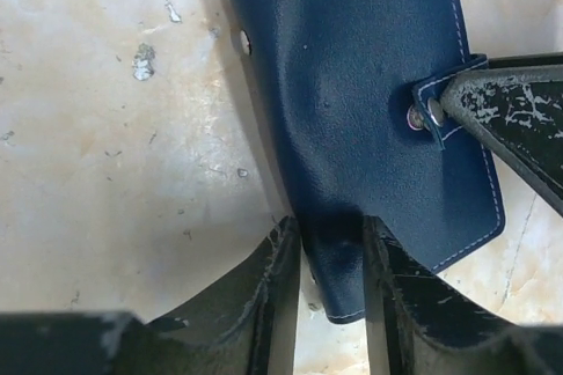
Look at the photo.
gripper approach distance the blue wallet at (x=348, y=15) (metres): 0.042
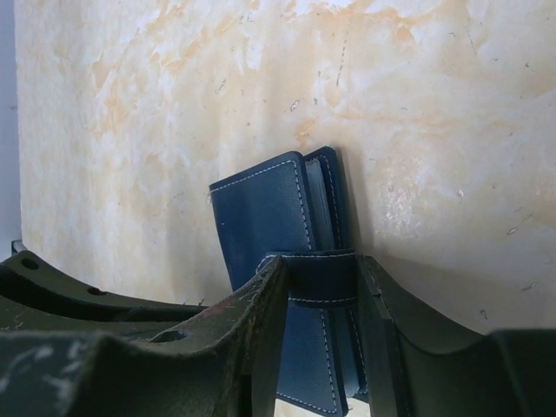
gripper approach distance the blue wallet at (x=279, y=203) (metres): 0.022
